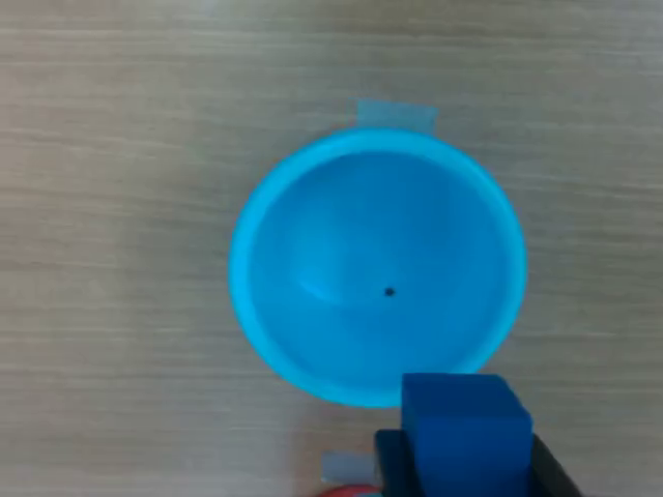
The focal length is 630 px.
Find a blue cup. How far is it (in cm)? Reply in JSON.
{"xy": [378, 263], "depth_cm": 28.6}
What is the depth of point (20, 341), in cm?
30.3
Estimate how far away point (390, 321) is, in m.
0.278
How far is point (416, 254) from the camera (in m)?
0.284
